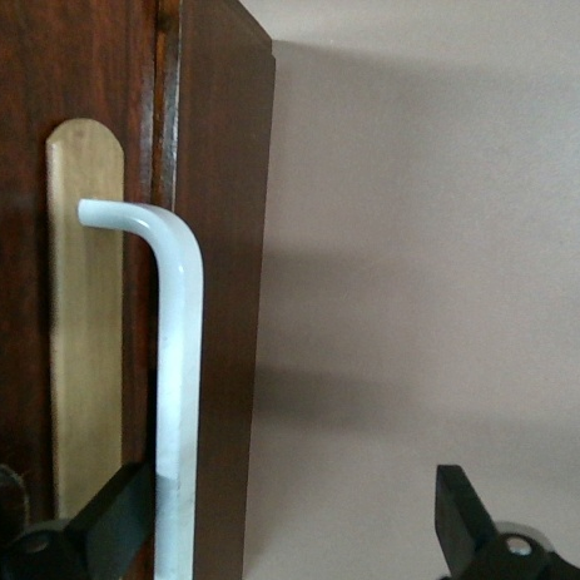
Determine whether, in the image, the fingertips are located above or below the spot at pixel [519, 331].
below

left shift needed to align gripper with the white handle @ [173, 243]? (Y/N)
Y

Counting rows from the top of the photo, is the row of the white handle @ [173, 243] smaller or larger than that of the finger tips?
smaller

